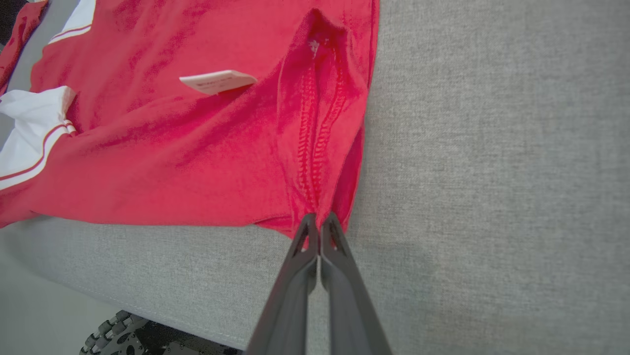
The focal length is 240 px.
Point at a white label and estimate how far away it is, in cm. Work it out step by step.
Position in the image: (216, 82)
Edge pixels: (189, 87), (254, 77)
Apparent size = sqrt((254 - 189)^2 + (87 - 77)^2) = 66 px
Actual size ≈ 4.3 cm
Depth = focal length * actual size / apparent size = 240 * 4.3 / 66 = 15.6 cm
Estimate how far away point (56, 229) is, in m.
0.22
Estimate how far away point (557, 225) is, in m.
0.10
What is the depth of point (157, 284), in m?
0.17
